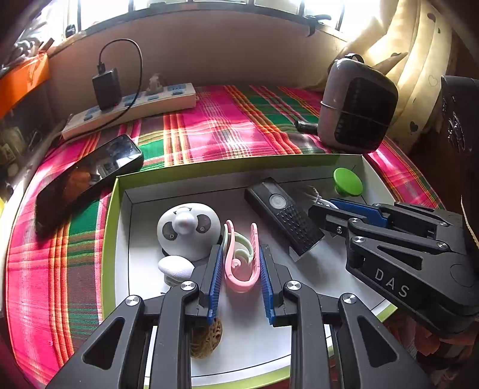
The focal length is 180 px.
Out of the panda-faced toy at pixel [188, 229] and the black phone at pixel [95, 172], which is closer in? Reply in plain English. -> Of the panda-faced toy at pixel [188, 229] and the black phone at pixel [95, 172], the camera is closer to the panda-faced toy.
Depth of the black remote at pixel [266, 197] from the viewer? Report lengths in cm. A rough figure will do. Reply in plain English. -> Measured from the camera, the black remote at pixel [266, 197] is 13 centimeters away.
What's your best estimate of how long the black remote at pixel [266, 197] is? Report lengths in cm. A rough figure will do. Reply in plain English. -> The true length of the black remote at pixel [266, 197], not its pixel size, is 6 centimeters.
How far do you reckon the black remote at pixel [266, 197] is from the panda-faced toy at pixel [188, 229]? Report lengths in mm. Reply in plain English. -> The distance separating the black remote at pixel [266, 197] and the panda-faced toy at pixel [188, 229] is roughly 60 millimeters.
